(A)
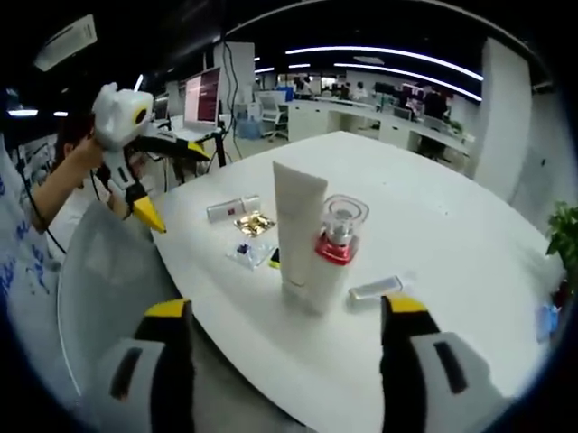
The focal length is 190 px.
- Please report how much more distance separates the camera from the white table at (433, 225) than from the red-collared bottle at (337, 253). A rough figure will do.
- about 206 mm
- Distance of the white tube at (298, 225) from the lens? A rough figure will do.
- about 184 mm
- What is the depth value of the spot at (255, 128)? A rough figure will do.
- about 3232 mm
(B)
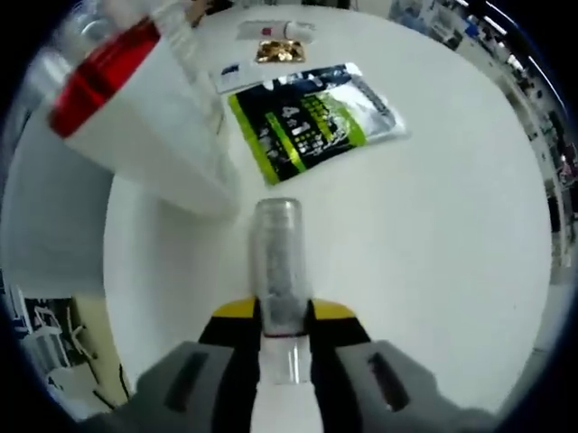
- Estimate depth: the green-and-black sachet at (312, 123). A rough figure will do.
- about 150 mm
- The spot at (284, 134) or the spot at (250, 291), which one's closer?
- the spot at (250, 291)
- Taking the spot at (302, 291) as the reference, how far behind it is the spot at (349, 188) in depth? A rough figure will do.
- about 37 mm
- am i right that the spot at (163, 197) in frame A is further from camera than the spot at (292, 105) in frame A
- nope
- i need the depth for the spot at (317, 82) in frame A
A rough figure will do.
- about 4473 mm
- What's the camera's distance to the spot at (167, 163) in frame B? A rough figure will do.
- about 59 mm
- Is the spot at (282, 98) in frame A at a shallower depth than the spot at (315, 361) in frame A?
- nope
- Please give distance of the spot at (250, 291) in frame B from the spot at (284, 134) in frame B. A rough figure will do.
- about 125 mm
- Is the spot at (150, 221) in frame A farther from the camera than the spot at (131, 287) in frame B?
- yep
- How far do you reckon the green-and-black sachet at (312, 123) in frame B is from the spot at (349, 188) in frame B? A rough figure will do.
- about 65 mm
